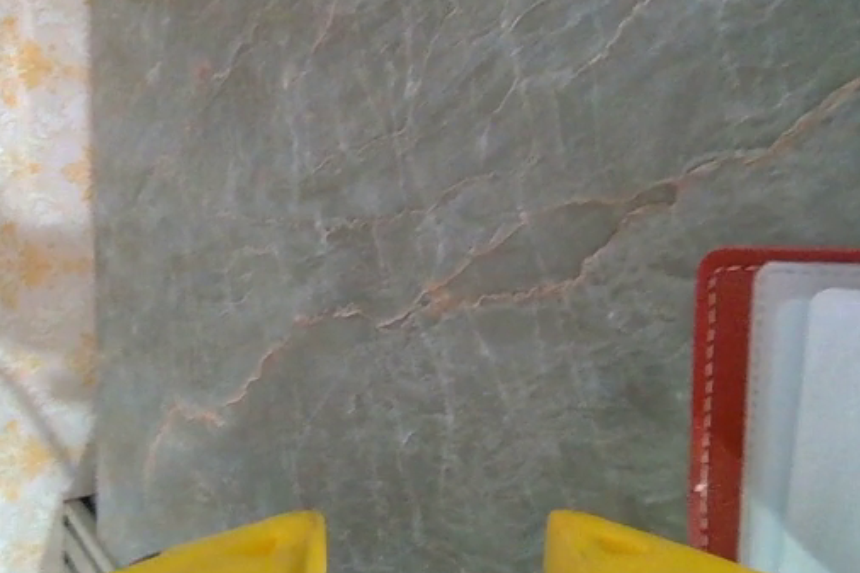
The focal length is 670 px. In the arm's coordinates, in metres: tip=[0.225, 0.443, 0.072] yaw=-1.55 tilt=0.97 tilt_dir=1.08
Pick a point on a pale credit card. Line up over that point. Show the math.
Pale credit card: pixel (854, 453)
Going straight down, the gripper lands at: (657, 471)
Gap right in the image: about 0.037 m
Gap up in the image: about 0.012 m
Image right, in the arm's axes = (cos(yaw), sin(yaw)) = (cos(-1.55), sin(-1.55)) = (0.021, -1.000)
Image up, in the arm's axes = (-sin(yaw), cos(yaw)) = (1.000, 0.021)
Move = gap right * image right + gap up * image up = 0.037 * (0.021, -1.000) + 0.012 * (1.000, 0.021) = (0.013, -0.037) m
New position = tip + move = (0.225, 0.443) + (0.013, -0.037) = (0.238, 0.406) m
Distance to move = sqrt(0.013^2 + (-0.037)^2) = 0.039 m
Lined up already (within 0.02 m)? 0.039 >= 0.02, so no
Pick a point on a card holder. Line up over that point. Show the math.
Card holder: pixel (716, 402)
Going straight down, the gripper lands at: (657, 471)
Gap right in the image: about 0.016 m
Gap up in the image: about 0.017 m
Image right, in the arm's axes = (cos(yaw), sin(yaw)) = (cos(-1.55), sin(-1.55)) = (0.021, -1.000)
Image up, in the arm's axes = (-sin(yaw), cos(yaw)) = (1.000, 0.021)
Move = gap right * image right + gap up * image up = 0.016 * (0.021, -1.000) + 0.017 * (1.000, 0.021) = (0.017, -0.016) m
New position = tip + move = (0.225, 0.443) + (0.017, -0.016) = (0.242, 0.427) m
Distance to move = sqrt(0.017^2 + (-0.016)^2) = 0.023 m
Lined up already (within 0.02 m)? 0.023 >= 0.02, so no
